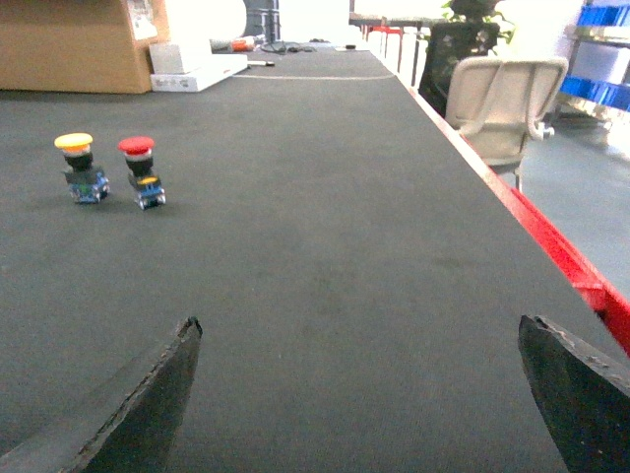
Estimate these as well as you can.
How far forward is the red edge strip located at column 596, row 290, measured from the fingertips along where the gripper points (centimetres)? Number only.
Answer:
22.7
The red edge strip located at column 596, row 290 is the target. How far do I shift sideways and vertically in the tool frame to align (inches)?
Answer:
right: 9.7, down: 6.0
